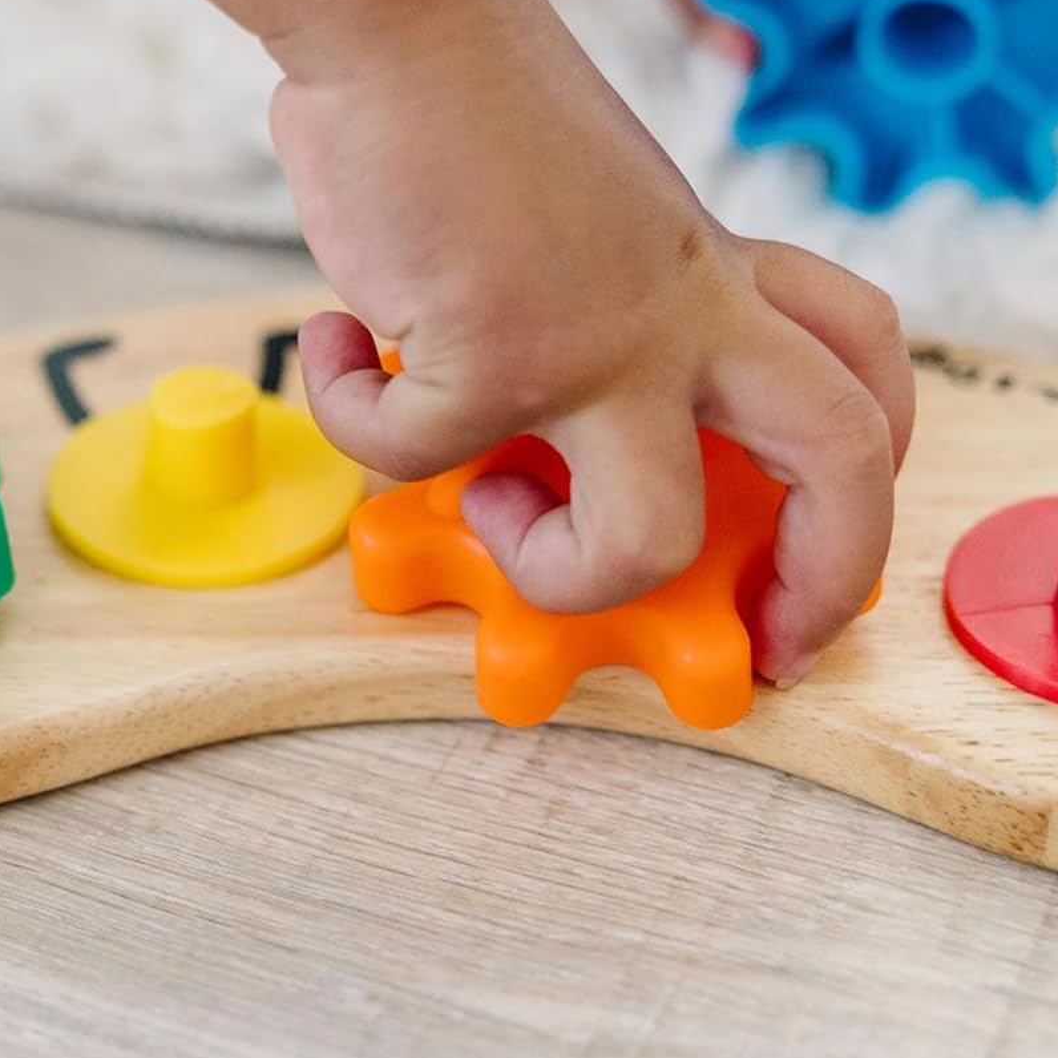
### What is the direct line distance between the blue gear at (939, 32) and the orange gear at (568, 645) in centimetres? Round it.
Approximately 18 cm.

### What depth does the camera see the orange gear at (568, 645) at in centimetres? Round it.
Approximately 47 cm.

